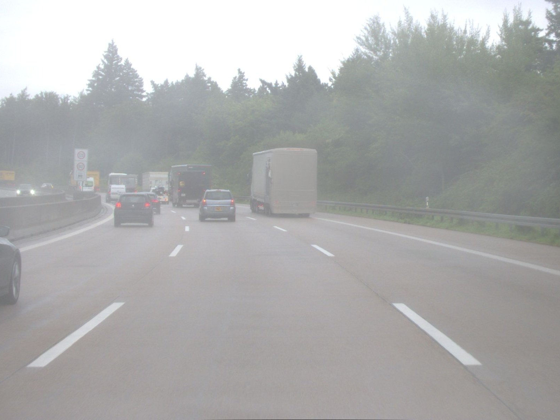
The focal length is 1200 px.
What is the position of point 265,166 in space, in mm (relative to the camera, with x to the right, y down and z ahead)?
(-823, -2453, 67745)

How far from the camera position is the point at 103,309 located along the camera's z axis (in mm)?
15252

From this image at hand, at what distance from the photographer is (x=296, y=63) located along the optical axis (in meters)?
67.3

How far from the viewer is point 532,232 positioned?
39046 millimetres

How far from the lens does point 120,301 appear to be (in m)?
16.3

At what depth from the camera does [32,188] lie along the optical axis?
432 inches

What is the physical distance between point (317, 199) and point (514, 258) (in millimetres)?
41358

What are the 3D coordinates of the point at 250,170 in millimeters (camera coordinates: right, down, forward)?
(-1652, -2228, 67724)

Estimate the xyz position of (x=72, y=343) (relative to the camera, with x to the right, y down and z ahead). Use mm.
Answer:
(-2055, 1313, 11947)

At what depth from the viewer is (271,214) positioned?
6768cm

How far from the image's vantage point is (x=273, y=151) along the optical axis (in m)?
67.7

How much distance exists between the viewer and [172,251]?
29.0 metres

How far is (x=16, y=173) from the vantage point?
34.9 feet
